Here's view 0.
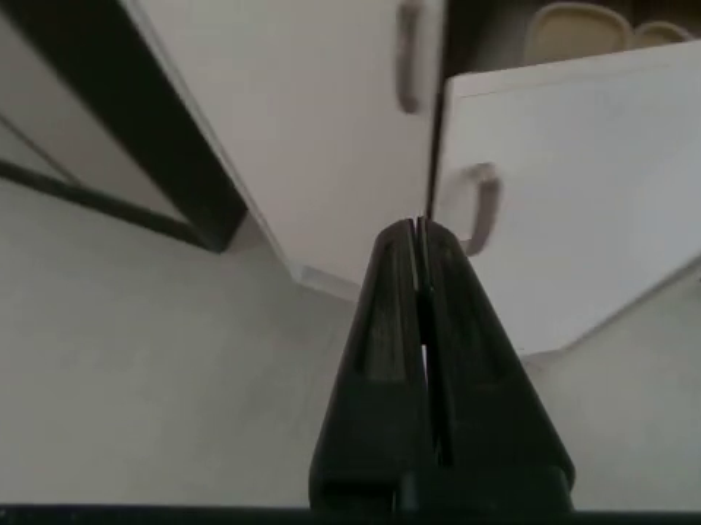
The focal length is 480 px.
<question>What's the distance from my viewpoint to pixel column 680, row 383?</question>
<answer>Roughly 90.0 cm</answer>
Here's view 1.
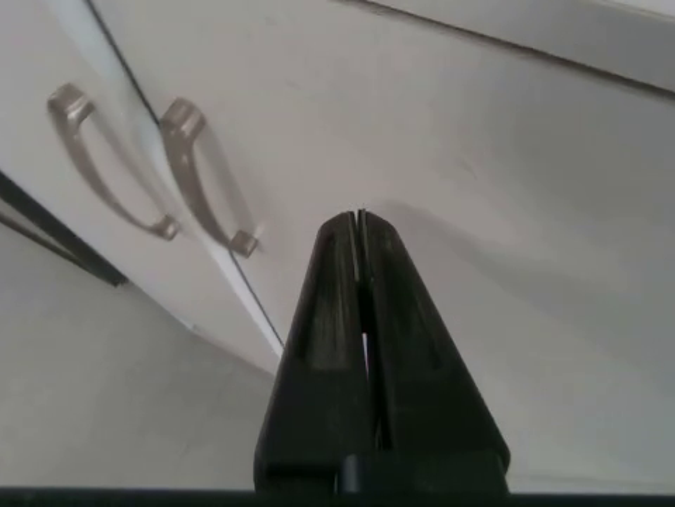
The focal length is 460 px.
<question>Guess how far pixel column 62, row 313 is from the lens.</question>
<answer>Roughly 98.5 cm</answer>
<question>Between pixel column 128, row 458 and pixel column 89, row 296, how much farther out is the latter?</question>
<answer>Roughly 14.1 cm</answer>
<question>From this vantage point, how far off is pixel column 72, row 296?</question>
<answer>Roughly 99.7 cm</answer>
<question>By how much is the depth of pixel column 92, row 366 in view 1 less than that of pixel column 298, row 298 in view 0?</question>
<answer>15.0 cm</answer>
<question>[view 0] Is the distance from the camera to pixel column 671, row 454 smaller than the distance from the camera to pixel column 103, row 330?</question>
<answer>Yes</answer>
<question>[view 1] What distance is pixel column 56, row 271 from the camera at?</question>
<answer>Roughly 102.5 cm</answer>
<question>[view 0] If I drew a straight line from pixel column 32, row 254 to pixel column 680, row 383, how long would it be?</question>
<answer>Roughly 151.0 cm</answer>
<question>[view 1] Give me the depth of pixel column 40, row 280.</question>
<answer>Roughly 102.0 cm</answer>
